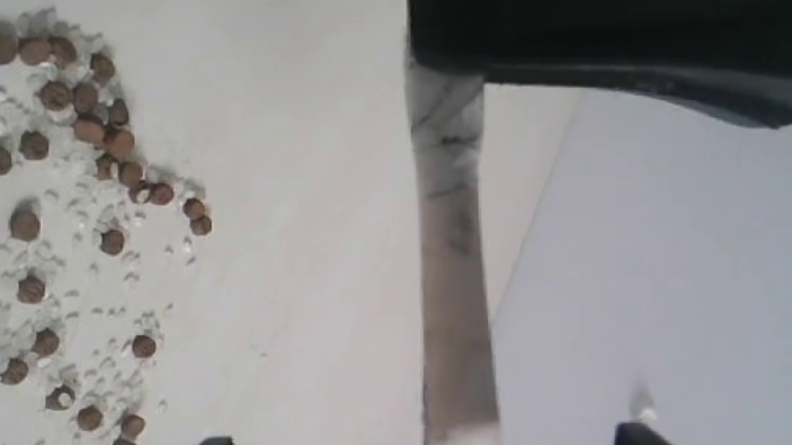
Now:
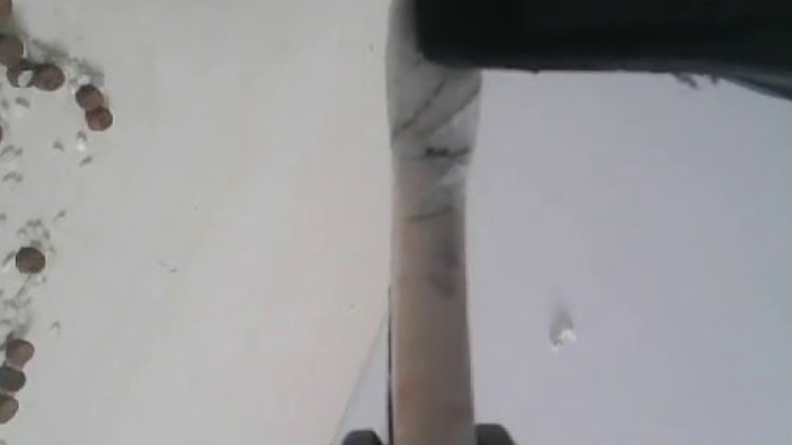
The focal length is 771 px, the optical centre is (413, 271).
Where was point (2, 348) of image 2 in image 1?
[118, 422]
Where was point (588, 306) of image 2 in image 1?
[669, 387]
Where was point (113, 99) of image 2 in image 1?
[212, 209]
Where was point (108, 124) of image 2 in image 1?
[209, 229]
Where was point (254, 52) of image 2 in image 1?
[334, 161]
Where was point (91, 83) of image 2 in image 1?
[195, 197]
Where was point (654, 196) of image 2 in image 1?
[731, 276]
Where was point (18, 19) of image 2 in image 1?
[138, 150]
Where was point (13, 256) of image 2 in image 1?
[130, 342]
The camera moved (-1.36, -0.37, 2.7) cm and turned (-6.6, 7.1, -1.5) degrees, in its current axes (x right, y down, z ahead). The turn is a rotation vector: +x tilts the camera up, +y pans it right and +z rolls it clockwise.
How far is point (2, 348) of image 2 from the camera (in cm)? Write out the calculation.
Same point in image 1: (118, 422)
Lens distortion: small
With the camera's turn undone = (118, 422) rotated by (6.6, -7.1, 1.5) degrees = (5, 328)
Shift in y = 328 - 348 = -20 px
Pixels from centre = 328 - 271 = 57 px
Depth = (focal length * move down - pixels from centre * move ahead) / shift = (771 * (-0.37) - 57 * 2.7) / (-20) = (-285.27 - 153.9) / (-20) = -439.17 / (-20) = 22.0 cm
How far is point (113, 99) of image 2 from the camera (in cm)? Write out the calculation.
Same point in image 1: (212, 209)
Lens distortion: small
With the camera's turn undone = (212, 209) rotated by (6.6, -7.1, 1.5) degrees = (105, 107)
Shift in x = 105 - 113 = -8 px, too small to triangulate
Depth by eye: about 23.5 cm
